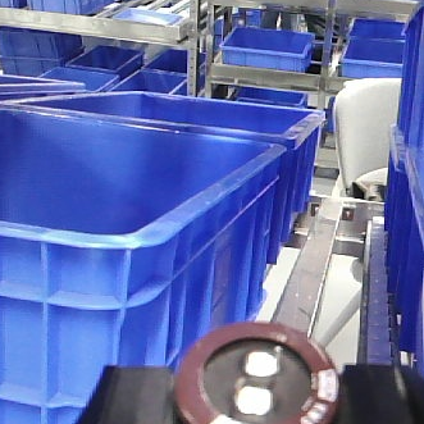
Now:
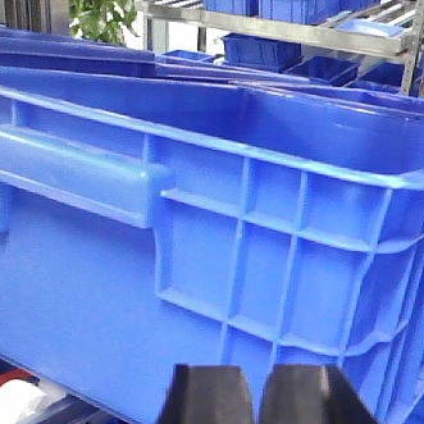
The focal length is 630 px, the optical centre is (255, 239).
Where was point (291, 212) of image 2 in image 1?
[39, 278]
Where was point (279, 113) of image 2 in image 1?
[49, 133]
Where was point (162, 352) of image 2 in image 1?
out of view
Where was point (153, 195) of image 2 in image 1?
out of view
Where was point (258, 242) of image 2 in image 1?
[10, 311]
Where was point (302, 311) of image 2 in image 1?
[67, 371]
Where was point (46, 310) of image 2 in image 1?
out of view
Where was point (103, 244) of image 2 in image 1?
out of view
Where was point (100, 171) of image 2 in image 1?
out of view
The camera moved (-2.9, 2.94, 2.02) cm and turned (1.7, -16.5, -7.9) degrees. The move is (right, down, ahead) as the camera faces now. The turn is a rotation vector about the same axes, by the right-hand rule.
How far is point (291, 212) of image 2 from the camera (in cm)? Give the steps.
In image 1: (39, 278)
Lens distortion: small
Corrected for the turn = (39, 278) rotated by (-1.7, 16.5, 7.9) degrees = (223, 278)
Disparity in x = 223 − 291 = -68 px
Pixels from centre = 223 − 255 = -32 px
Depth = (focal length × move right − pixels from centre × move ahead) ÷ disparity = (630 × (-2.9) − (-32) × 2.02) ÷ (-68) = (-1827 − (-64.64)) ÷ (-68) = -1762.36 ÷ (-68) = 25.9 cm
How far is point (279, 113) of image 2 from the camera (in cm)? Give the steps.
In image 1: (49, 133)
Lens distortion: small
Corrected for the turn = (49, 133) rotated by (-1.7, 16.5, 7.9) degrees = (251, 143)
Disparity in y = 143 − 113 = 30 px
Pixels from centre = 143 − 239 = -96 px
Depth = (focal length × move down − pixels from centre × move ahead) ÷ disparity = (630 × 2.94 − (-96) × 2.02) ÷ 30 = (1852.2 − (-193.92)) ÷ 30 = 2046.12 ÷ 30 = 68.2 cm
